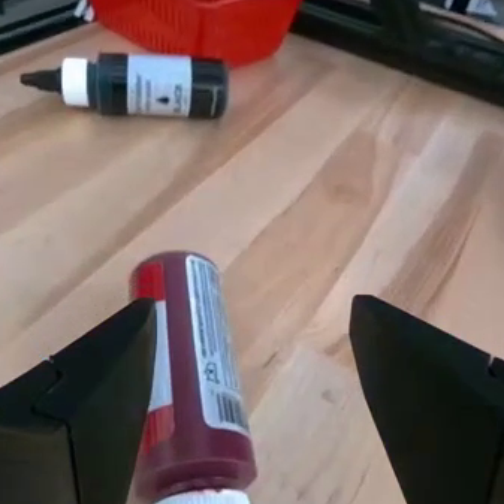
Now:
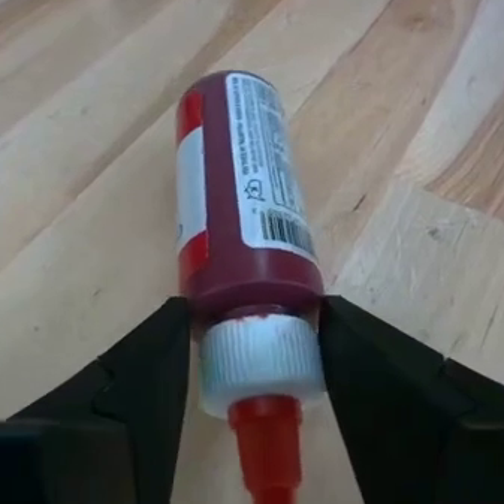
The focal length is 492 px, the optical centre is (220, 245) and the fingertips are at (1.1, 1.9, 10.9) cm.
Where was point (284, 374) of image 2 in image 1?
out of view
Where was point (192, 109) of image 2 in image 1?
[155, 281]
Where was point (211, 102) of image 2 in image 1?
[173, 279]
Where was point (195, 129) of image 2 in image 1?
[158, 302]
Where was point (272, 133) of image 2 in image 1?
[220, 316]
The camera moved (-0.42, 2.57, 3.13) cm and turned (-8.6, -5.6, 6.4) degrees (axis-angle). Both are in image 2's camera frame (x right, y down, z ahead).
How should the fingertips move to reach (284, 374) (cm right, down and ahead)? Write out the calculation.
In image 1: out of view, so can't triangulate
Estimated depth ≈ 8.9 cm
Right of the camera = (x − centre x) × depth ÷ focal length = (284 − 220) × 8.9 ÷ 492 = 1.2 cm
Down from the camera = (y − centre y) × depth ÷ focal length = (374 − 245) × 8.9 ÷ 492 = 2.3 cm
From the fingertips = (right, down, depth) − fingertips = (1.2, 2.3, 8.9) − (1.1, 1.9, 10.9) = (0.1, 0.4, -2.0) cm
If I closed now, would that point be between the fingertips? yes
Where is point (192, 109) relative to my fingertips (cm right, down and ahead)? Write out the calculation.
In image 1: (155, 281)
Lens distortion: small
With the camera's turn undone = (155, 281) rotated by (8.6, 5.6, -6.4) degrees = (204, 211)
Shift in y = 211 − 109 = 102 px
Pixels from centre = 211 − 245 = -34 px
Depth = (focal length × move down − pixels from centre × move ahead) ÷ shift = (492 × 2.57 − (-34) × 3.13) ÷ 102 = (1264.44 − (-106.42)) ÷ 102 = 1370.86 ÷ 102 = 13.4 cm
Right of the camera = (x − centre x) × depth ÷ focal length = (192 − 220) × 13.4 ÷ 492 = -0.8 cm
Down from the camera = (y − centre y) × depth ÷ focal length = (109 − 245) × 13.4 ÷ 492 = -3.7 cm
From the fingertips = (right, down, depth) − fingertips = (-0.8, -3.7, 13.4) − (1.1, 1.9, 10.9) = (-1.9, -5.6, 2.5) cm
If I closed now, would that point be between the fingertips? no
